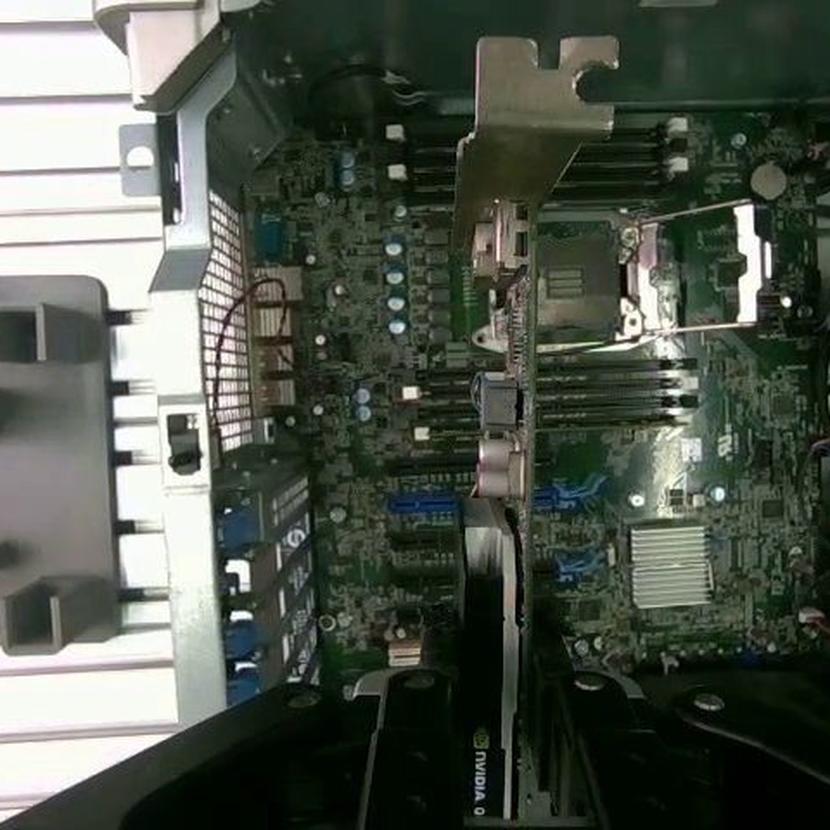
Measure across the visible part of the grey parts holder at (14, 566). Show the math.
Actual size ≈ 20.3 cm
Edges: (13, 277), (13, 654)
Size in the image = 654 - 277 = 377 px
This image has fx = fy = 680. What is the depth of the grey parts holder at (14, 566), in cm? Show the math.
Depth = focal length · actual size / size in the image = 680 · 20.3 / 377 = 36.6 cm
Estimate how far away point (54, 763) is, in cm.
39.1
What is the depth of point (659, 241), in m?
0.36
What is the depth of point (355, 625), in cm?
37.7
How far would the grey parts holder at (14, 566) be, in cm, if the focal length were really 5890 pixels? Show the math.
Depth = focal length · actual size / size in the image = 5890 · 20.3 / 377 = 317.2 cm
